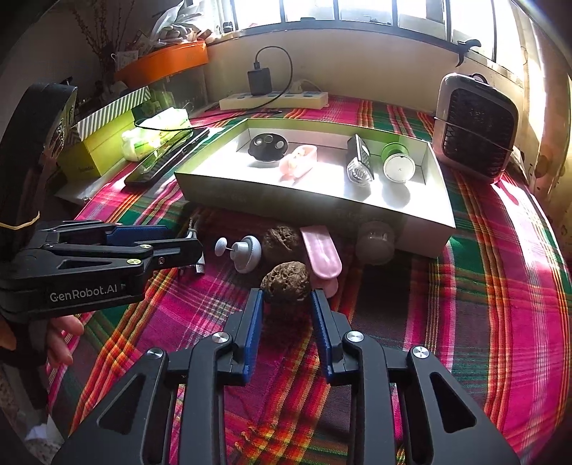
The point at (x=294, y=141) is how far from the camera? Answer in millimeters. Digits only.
273
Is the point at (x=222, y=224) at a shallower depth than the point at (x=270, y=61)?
yes
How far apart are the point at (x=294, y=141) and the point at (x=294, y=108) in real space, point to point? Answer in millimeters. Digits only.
192
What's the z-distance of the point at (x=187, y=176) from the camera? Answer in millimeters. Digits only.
186
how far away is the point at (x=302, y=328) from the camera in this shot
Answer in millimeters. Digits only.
124
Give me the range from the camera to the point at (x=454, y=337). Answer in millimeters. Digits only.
102
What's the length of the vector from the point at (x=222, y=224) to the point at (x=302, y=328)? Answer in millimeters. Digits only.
113
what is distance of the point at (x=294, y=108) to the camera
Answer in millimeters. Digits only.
400
